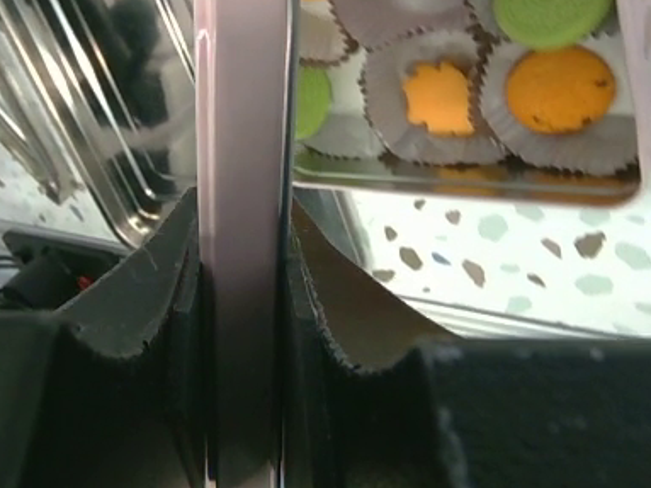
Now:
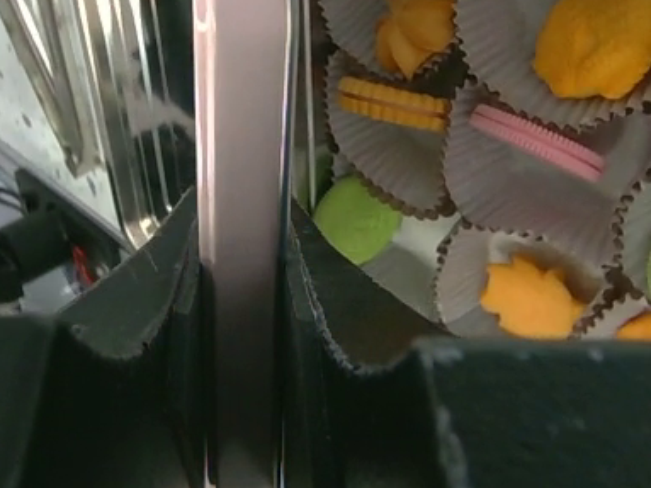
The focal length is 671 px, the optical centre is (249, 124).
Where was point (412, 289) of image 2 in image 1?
[355, 136]
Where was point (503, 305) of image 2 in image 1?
[423, 110]
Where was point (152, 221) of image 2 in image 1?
[140, 215]
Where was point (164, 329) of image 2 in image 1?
on the gripper
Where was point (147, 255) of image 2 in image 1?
on the gripper
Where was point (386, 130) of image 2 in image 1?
hidden
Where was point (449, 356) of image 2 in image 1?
on the gripper
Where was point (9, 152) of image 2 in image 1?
out of view
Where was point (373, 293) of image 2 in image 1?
on the gripper
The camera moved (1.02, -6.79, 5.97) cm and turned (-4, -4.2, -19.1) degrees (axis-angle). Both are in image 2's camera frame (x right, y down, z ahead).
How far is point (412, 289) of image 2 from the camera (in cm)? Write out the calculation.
Match in image 1: (355, 136)
Lens distortion: small
Corrected for the turn = (355, 136) rotated by (4, 4.2, 19.1) degrees = (403, 133)
Parallax in y = 133 − 289 = -156 px
Pixels from centre = 133 − 124 = 9 px
Depth = (focal length × move down − pixels from centre × move ahead) ÷ parallax = (671 × (-6.79) − 9 × 5.97) ÷ (-156) = (-4556.09 − 53.73) ÷ (-156) = -4609.82 ÷ (-156) = 29.6 cm
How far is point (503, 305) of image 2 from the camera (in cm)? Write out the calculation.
Match in image 1: (423, 110)
Lens distortion: small
Corrected for the turn = (423, 110) rotated by (4, 4.2, 19.1) degrees = (479, 130)
Parallax in y = 130 − 305 = -175 px
Pixels from centre = 130 − 124 = 6 px
Depth = (focal length × move down − pixels from centre × move ahead) ÷ parallax = (671 × (-6.79) − 6 × 5.97) ÷ (-175) = (-4556.09 − 35.82) ÷ (-175) = -4591.91 ÷ (-175) = 26.2 cm
